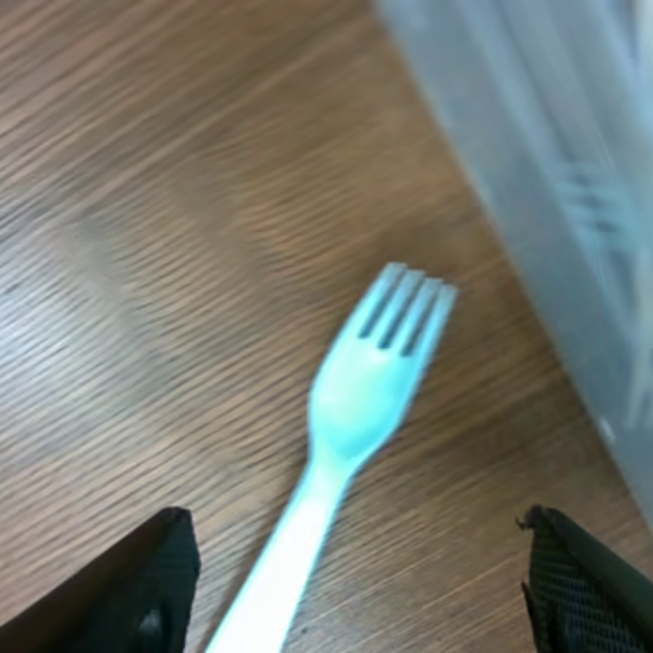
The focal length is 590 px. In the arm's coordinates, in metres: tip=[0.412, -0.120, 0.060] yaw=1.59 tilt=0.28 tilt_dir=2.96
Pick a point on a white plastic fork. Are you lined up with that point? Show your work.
White plastic fork: at (378, 356)
Where the gripper would land: (348, 407)
Offset right in the picture ≈ 0.008 m
Offset up in the picture ≈ 0.014 m
Picture right, in the arm's axes = (cos(yaw), sin(yaw)) = (cos(1.59), sin(1.59)) = (-0.019, 1.000)
Picture up, in the arm's axes = (-sin(yaw), cos(yaw)) = (-1.000, -0.019)
Move = offset right × picture right + offset up × picture up = 0.008 × (-0.019, 1.000) + 0.014 × (-1.000, -0.019) = (-0.014, 0.008) m
Target = tip + move = (0.412, -0.120) + (-0.014, 0.008) = (0.398, -0.112) m
Distance to move = √((-0.014)² + 0.008²) = 0.016 m
Lined up (within 0.02 m)? 0.016 < 0.02, so yes
